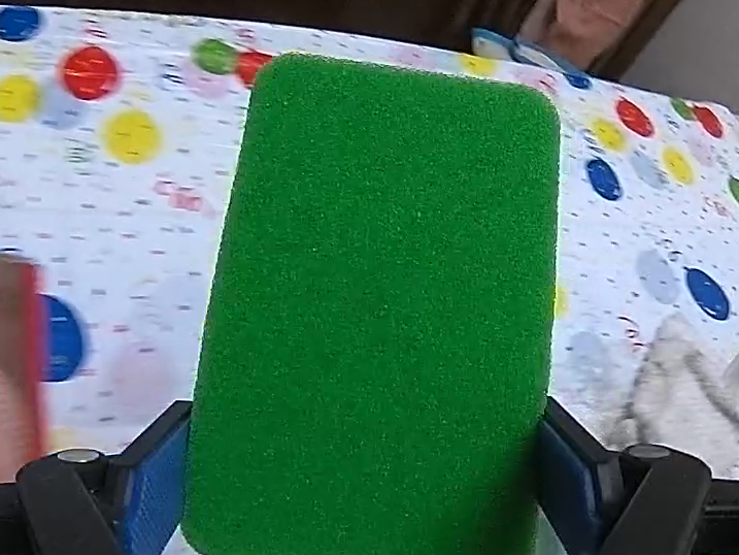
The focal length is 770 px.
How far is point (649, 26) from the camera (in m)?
1.237
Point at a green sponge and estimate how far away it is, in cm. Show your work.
Position in the image: (373, 356)
Edge pixels: (210, 302), (549, 343)
Span in pixels = √((549 − 210)² + (343 − 302)²) = 341 px
Real span ≈ 5.9 cm
Depth = focal length × real span ÷ span in pixels = 770 × 5.9 ÷ 341 = 13.3 cm
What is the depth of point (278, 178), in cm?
13.7
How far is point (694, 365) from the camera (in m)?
0.513
